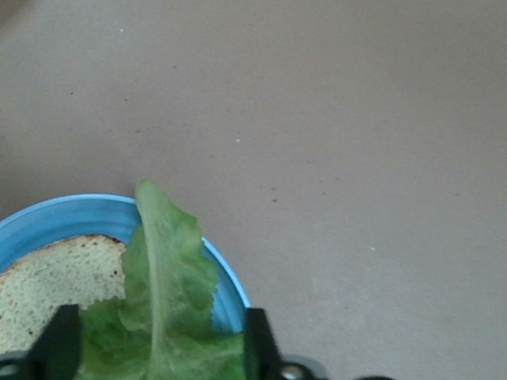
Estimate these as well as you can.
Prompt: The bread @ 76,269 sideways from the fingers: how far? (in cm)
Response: Left by 5.9 cm

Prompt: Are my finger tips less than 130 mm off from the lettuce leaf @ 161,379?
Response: Yep

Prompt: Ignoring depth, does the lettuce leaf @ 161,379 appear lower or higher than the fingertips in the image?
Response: Lower

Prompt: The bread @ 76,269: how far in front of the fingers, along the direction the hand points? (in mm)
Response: About 105 mm

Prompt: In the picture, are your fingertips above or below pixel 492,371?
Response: Above

